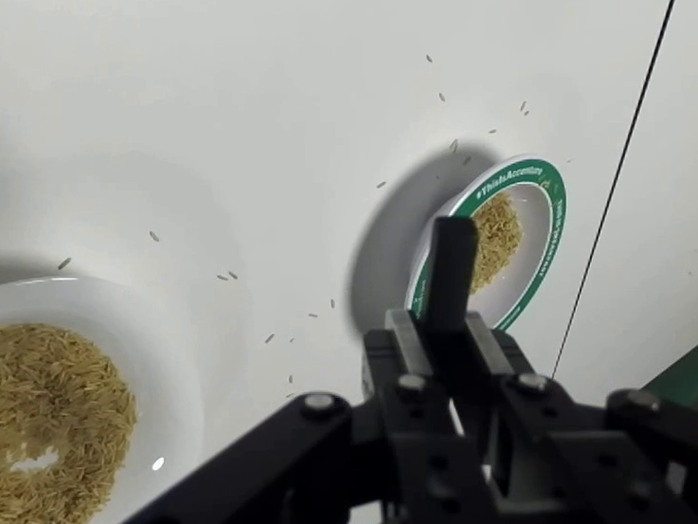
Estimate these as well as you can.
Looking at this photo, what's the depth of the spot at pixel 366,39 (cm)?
35.7 cm.

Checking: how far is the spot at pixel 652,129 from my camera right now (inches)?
25.2 in.

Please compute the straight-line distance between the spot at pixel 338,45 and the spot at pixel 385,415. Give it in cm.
27.1 cm.

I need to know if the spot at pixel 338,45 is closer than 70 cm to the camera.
Yes.

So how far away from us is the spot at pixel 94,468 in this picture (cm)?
34.7 cm.

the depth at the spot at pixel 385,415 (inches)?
4.6 in.

